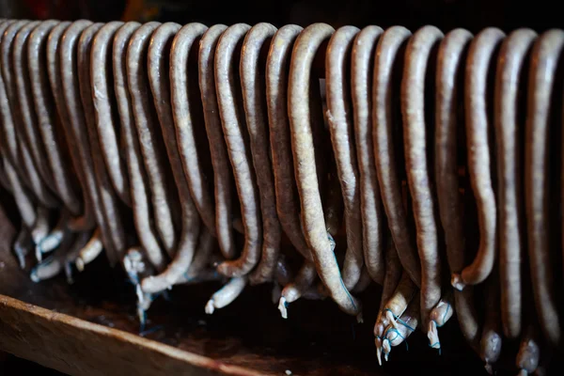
How much distance separates the camera from the sausage @ [448, 170] in meters? 0.872 m
Estimate the distance between the camera and the dark brown sausage @ [307, 164]. I need it in meters. 0.940 m
How far does the spot at pixel [474, 141] lie from the point of view of this shot in meters? 0.840 m
The spot at pixel [105, 101] or the spot at pixel [425, 188]: which one is nearer the camera? the spot at pixel [425, 188]
